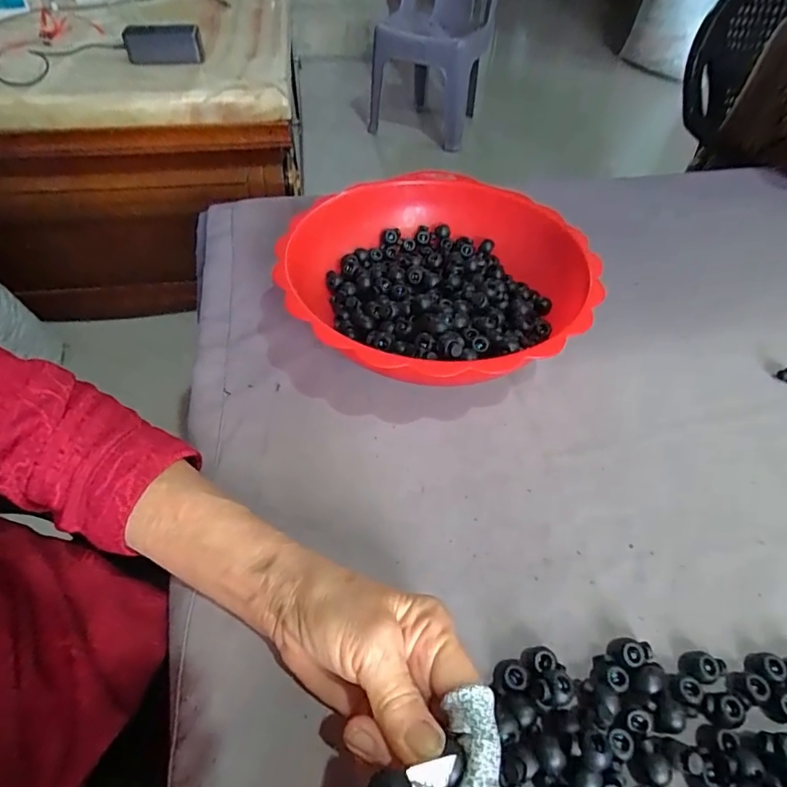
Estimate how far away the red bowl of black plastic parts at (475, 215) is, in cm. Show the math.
Endpoints: (281, 235), (589, 329)
Physical size ≈ 26.4 cm
Size in the image = √((589 − 281)² + (329 − 235)²) = 322 px
Focal length ≈ 510 px
Depth = focal length × physical size ÷ size in the image = 510 × 26.4 ÷ 322 = 41.8 cm
